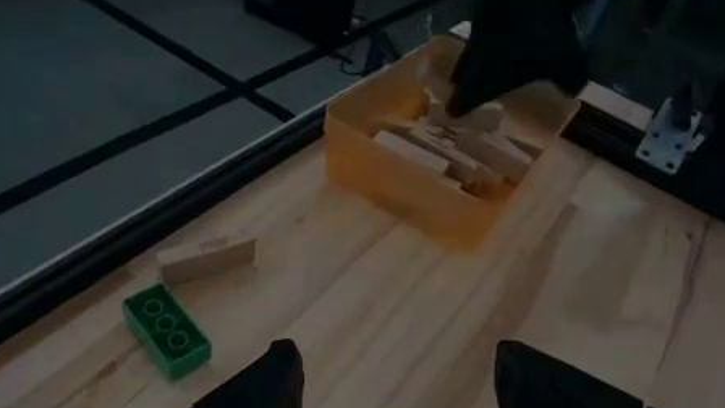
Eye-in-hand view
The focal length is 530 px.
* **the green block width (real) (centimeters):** 3.3
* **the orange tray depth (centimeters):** 47.2
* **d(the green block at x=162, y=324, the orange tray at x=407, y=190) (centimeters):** 23.8
